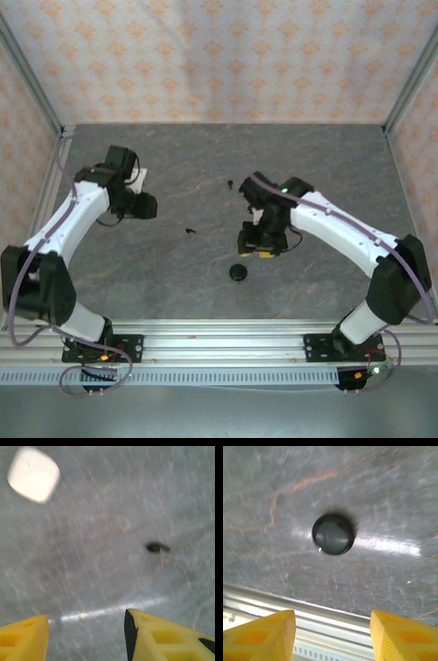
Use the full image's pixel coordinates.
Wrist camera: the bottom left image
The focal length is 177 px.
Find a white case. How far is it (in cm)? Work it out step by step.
Location: (34, 473)
Endpoints: (22, 495), (45, 454)
Size in pixels = sqrt((45 - 22)^2 + (495 - 454)^2) = 47 px
Real size: about 4.7 cm
Distance = focal length * real size / size in pixels = 177 * 4.7 / 47 = 17.7 cm
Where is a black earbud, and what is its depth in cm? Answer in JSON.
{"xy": [157, 547], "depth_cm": 22.2}
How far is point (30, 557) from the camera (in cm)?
20.4
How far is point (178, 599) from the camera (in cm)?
24.1
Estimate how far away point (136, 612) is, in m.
0.083
